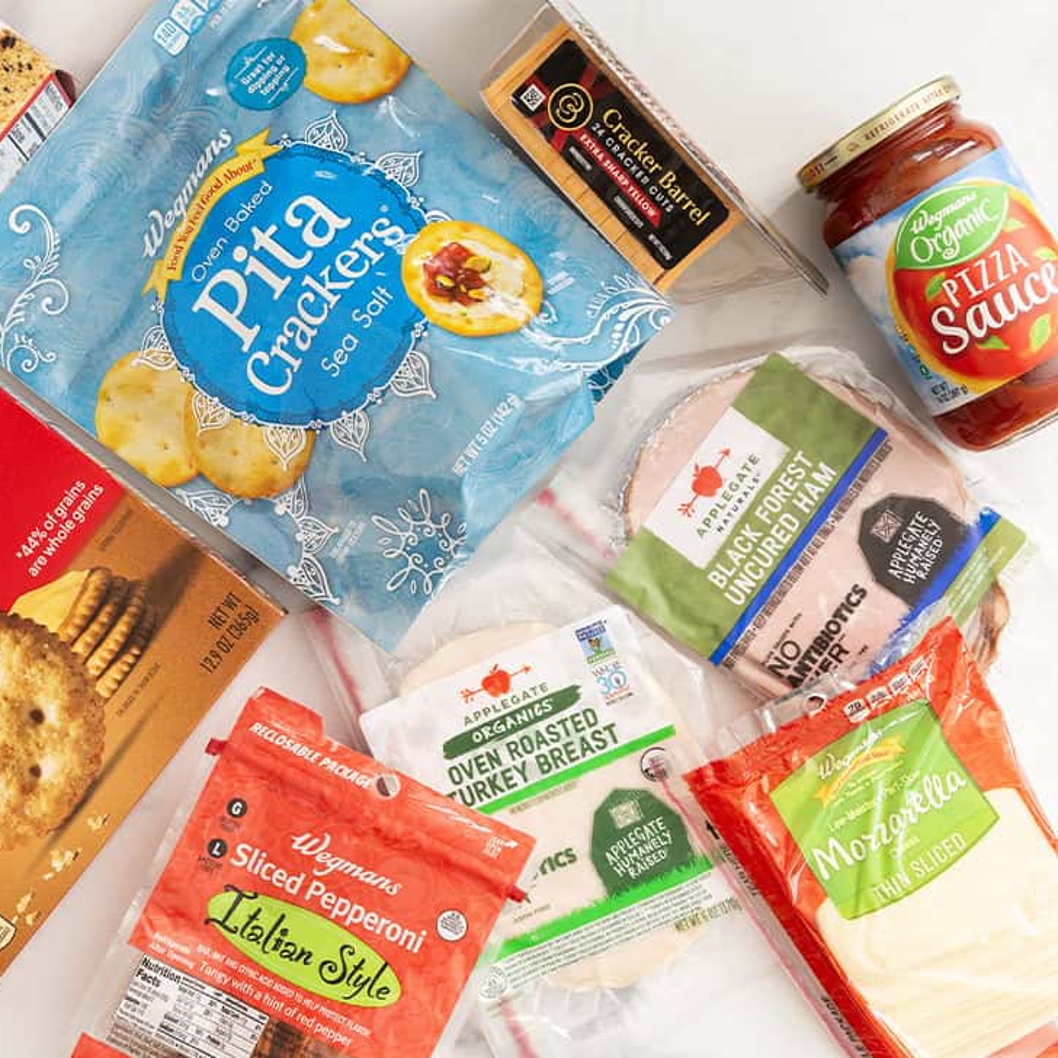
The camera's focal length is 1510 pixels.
measured depth of the jar lid at <878, 130>: 54.9 cm
the sliced mozzarella cheese at <978, 946> camera distance: 59.5 cm
range to the wegmans organic pizza sauce jar at <961, 269>: 55.2 cm
the wegmans organic pizza sauce jar at <961, 269> / the jar lid at <878, 130> distance: 5.9 cm
measured distance the sliced mozzarella cheese at <978, 946> to the clear plastic packaging at <557, 779>: 17.5 cm
